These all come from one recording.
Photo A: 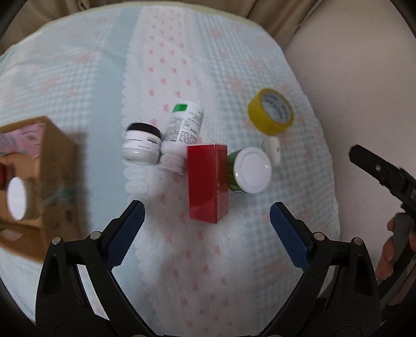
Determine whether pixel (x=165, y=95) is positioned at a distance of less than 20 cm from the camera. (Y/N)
N.

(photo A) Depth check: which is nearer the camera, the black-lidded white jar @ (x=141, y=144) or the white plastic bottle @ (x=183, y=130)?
The black-lidded white jar is closer.

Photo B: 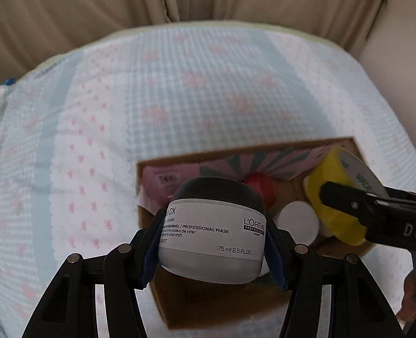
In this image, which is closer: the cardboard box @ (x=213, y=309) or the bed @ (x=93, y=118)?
I'd say the cardboard box.

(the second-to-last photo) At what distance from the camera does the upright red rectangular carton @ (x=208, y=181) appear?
19 cm.

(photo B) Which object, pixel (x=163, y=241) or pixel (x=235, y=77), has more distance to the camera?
Pixel (x=235, y=77) lies farther out.

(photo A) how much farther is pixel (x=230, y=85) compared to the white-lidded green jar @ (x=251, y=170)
Depth difference is 8 cm.

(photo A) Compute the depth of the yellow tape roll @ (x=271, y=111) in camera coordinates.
Somewhere near 30 cm.

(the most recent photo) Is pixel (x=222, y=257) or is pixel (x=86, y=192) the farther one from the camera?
Pixel (x=86, y=192), it's more distant.

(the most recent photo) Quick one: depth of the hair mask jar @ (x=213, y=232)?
Roughly 8 cm from the viewpoint.

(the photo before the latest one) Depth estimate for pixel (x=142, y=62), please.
I'd say 27 cm.

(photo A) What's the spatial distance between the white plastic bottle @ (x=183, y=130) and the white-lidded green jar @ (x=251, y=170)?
Around 11 cm, point to point.

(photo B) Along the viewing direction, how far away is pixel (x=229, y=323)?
I'd estimate 13 cm.

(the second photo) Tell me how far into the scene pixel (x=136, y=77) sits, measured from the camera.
37 cm from the camera.

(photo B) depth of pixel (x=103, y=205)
It's roughly 27 cm from the lens.

